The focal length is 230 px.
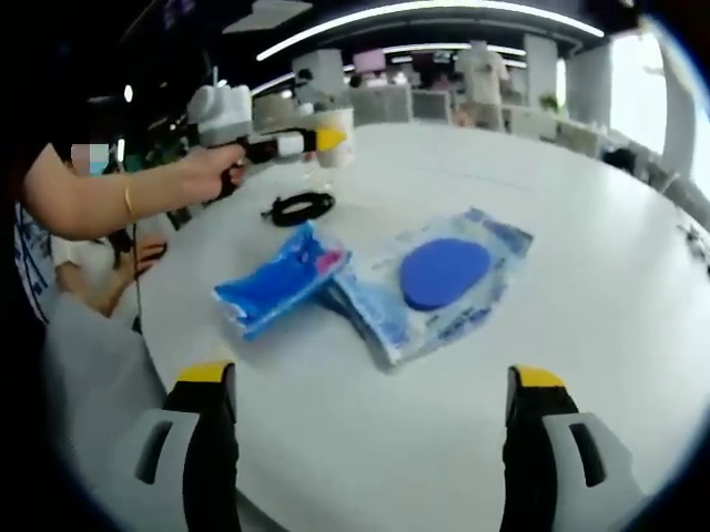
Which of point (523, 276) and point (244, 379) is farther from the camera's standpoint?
point (523, 276)

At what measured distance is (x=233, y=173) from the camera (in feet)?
0.799

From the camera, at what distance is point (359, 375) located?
17.1cm

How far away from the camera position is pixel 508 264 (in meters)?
0.219

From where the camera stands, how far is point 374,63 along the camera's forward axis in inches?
95.81

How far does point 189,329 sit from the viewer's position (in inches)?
8.77

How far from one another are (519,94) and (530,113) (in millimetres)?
2474

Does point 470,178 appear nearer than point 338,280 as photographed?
No

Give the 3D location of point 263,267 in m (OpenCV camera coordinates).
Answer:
(-0.103, 0.003, 0.220)

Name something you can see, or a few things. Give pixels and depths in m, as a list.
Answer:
- cup [345,149]: 0.289 m
- blue wrapped pack [279,279]: 0.219 m
- blue-disc packet [439,277]: 0.221 m

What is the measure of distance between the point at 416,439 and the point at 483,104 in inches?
106.56

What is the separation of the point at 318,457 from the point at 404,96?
1.702 meters

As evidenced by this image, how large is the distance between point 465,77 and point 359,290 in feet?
8.654

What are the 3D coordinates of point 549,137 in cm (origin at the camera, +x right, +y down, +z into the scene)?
(236.5, -163.5, 199.9)

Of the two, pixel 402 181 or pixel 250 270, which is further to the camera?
pixel 402 181

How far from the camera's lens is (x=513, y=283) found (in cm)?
21.1

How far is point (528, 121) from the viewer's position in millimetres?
1936

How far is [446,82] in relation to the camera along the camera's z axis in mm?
1804
